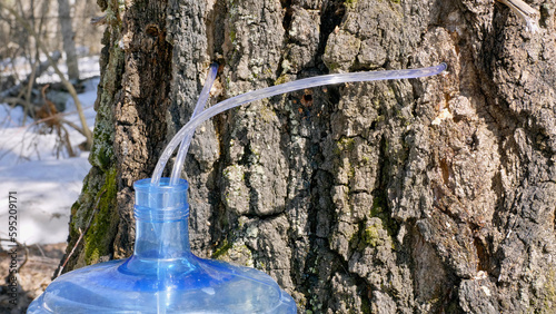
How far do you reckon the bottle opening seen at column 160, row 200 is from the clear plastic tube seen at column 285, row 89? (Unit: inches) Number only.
7.5
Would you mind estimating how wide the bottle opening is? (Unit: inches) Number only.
2.0
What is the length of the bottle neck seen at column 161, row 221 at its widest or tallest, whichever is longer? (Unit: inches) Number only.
3.4
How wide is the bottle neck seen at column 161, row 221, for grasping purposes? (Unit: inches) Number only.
2.1
